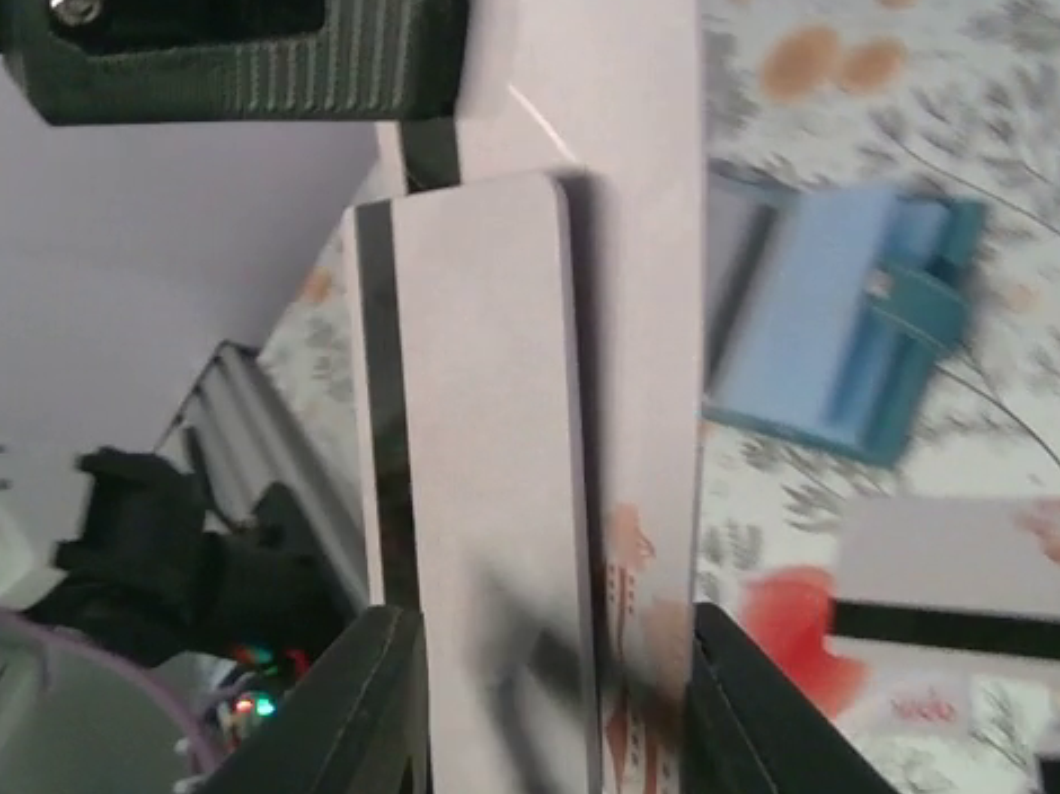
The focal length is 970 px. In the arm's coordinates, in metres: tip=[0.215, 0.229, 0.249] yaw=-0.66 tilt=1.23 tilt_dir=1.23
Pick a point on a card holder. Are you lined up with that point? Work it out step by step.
Card holder: at (837, 262)
Spot straight below the gripper: (563, 659)
Error right in the picture ≈ -0.045 m (measured parallel to the ground, though from here the point appears right of the landing spot)
Error up in the picture ≈ 0.205 m
Picture right, in the arm's axes = (cos(yaw), sin(yaw)) = (cos(-0.66), sin(-0.66)) = (0.790, -0.613)
Picture up, in the arm's axes = (-sin(yaw), cos(yaw)) = (0.613, 0.790)
Move = error right × picture right + error up × picture up = -0.045 × (0.790, -0.613) + 0.205 × (0.613, 0.790) = (0.090, 0.190) m
Target = tip + move = (0.215, 0.229) + (0.090, 0.190) = (0.305, 0.419) m
Distance to move = √(0.090² + 0.190²) = 0.210 m
Lined up (within 0.02 m)? 0.210 ≥ 0.02, so no
